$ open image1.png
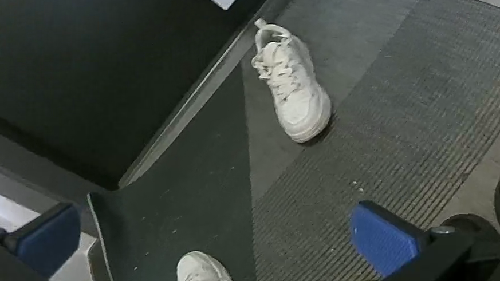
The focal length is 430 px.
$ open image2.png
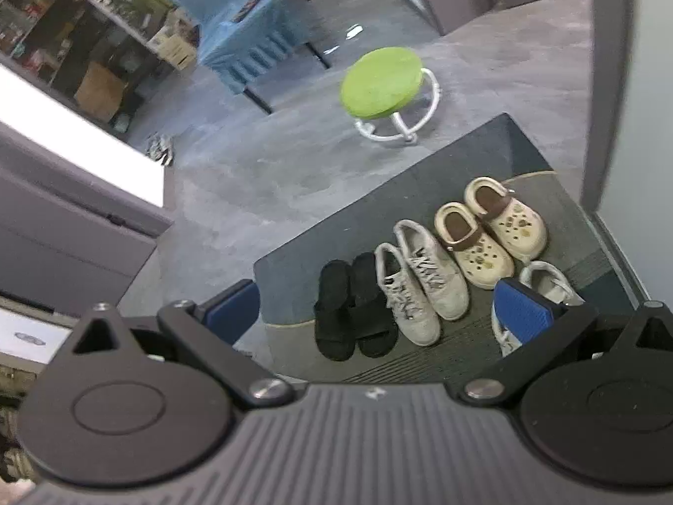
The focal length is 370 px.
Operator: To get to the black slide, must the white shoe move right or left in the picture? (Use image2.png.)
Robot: left
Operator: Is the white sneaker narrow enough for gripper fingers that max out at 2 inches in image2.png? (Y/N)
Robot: N
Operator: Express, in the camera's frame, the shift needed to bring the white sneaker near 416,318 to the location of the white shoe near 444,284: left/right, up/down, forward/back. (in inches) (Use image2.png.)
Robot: right 2.6 inches / up 3.1 inches / forward 0.4 inches
